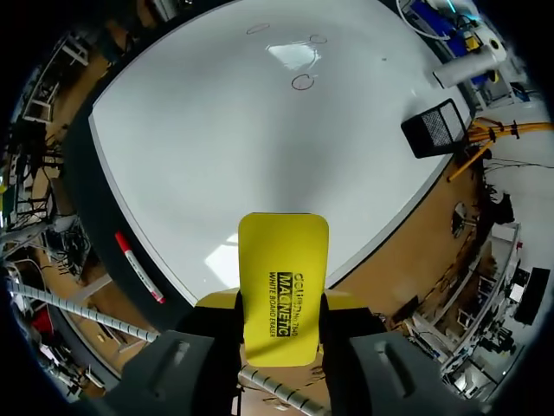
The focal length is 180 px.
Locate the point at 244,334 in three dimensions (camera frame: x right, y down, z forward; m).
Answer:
(-0.021, 0.069, 0.085)

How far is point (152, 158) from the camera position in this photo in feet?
0.711

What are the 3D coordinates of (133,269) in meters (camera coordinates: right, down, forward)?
(-0.258, 0.101, 0.228)

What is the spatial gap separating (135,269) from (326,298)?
1.011 feet

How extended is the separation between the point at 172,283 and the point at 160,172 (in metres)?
0.174

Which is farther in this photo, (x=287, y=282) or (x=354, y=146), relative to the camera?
(x=354, y=146)

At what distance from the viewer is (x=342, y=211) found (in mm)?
251

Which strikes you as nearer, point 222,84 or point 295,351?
point 295,351

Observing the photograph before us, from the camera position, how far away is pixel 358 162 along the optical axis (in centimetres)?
24.5

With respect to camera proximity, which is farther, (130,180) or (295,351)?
(130,180)

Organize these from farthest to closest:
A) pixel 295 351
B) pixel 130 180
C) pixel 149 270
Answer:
pixel 149 270
pixel 130 180
pixel 295 351

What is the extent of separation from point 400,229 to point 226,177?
11.61 inches

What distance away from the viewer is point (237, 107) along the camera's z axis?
0.222m

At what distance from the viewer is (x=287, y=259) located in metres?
0.089

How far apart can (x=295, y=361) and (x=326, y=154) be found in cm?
23.8

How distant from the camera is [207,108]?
8.58 inches

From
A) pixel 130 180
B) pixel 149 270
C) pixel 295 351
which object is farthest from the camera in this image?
pixel 149 270

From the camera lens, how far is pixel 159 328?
0.816 feet

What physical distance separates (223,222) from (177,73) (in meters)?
0.271

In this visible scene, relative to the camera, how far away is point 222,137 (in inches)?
8.86

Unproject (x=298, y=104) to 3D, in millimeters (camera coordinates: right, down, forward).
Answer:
(24, -154, 229)

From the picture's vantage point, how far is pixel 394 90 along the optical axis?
0.238 meters

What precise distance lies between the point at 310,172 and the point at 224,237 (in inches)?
5.77
